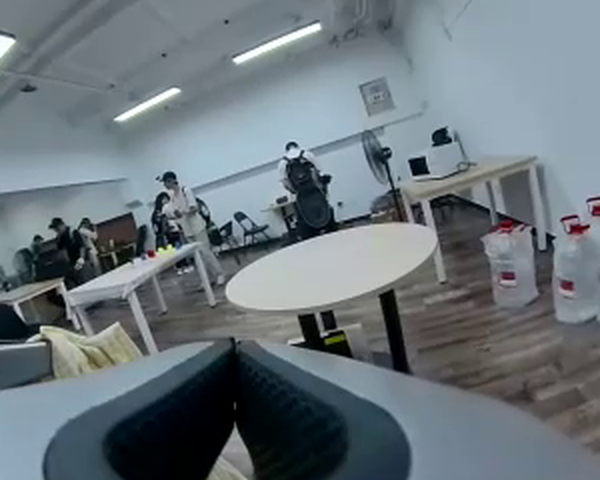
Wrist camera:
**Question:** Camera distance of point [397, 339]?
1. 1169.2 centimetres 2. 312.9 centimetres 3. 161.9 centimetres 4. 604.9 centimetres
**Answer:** 3

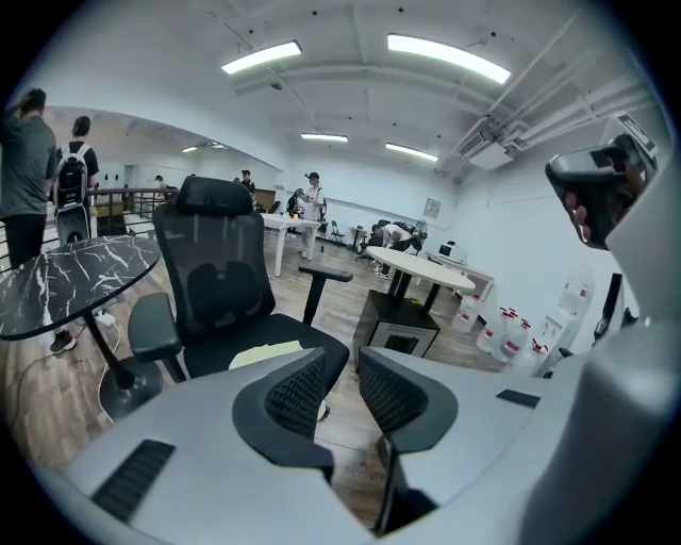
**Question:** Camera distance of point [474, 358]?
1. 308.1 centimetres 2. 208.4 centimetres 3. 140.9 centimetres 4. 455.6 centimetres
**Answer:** 3

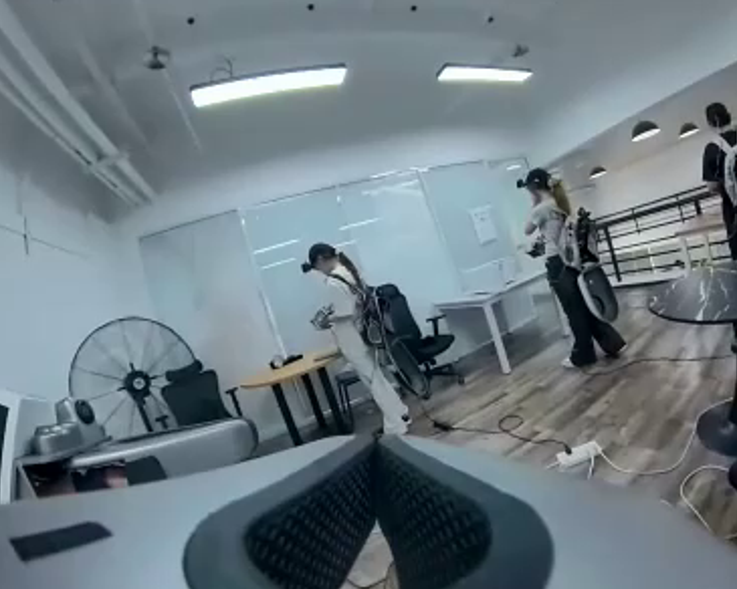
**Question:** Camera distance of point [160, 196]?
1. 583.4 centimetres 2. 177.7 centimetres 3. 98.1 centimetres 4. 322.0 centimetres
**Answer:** 4

